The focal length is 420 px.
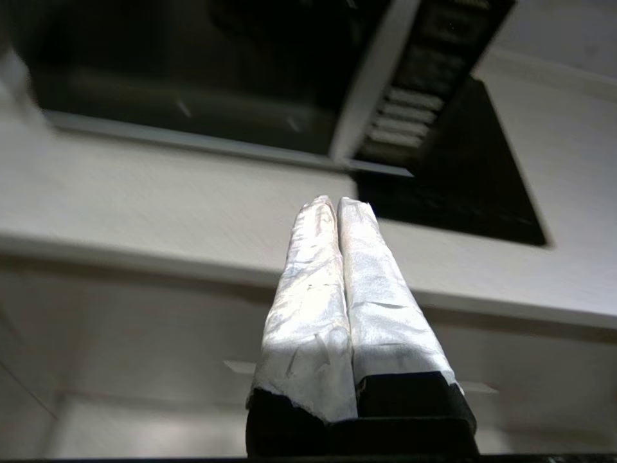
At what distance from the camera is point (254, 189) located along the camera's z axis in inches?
21.45

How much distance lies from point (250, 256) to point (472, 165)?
1.326ft

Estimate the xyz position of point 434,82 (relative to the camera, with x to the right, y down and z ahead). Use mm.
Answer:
(141, -167, 475)

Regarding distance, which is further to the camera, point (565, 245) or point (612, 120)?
point (612, 120)

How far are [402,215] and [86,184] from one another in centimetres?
40.3

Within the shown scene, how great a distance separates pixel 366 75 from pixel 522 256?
0.343 m

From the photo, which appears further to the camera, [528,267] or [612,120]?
[612,120]

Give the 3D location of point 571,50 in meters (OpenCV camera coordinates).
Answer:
(0.574, -0.396, 0.932)

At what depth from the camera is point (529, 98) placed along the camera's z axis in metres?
0.888

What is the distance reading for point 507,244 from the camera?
600 mm

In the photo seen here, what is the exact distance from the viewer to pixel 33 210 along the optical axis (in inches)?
17.72

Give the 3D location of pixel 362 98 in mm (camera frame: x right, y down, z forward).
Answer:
(61, -151, 478)

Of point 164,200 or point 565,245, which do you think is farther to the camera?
point 565,245

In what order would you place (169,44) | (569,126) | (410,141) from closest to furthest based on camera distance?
(169,44), (410,141), (569,126)

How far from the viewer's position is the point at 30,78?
17.79 inches

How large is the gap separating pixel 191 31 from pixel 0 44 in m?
0.214

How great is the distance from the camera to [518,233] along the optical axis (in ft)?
2.010

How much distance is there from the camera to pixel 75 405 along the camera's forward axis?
3.415ft

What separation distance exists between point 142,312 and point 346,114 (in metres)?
0.395

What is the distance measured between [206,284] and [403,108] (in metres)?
0.321

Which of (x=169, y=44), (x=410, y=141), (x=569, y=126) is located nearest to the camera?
(x=169, y=44)

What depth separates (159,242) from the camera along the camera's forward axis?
46.5cm

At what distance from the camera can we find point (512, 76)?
0.914 metres
